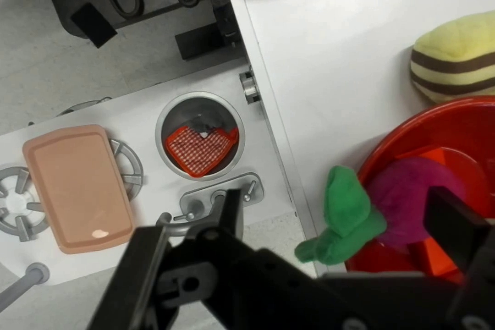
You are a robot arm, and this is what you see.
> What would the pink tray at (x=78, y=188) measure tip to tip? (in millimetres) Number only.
226
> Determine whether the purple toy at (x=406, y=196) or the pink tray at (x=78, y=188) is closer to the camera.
purple toy
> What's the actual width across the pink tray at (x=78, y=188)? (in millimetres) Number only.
151
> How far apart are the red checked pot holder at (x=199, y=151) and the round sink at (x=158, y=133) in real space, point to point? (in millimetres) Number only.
79
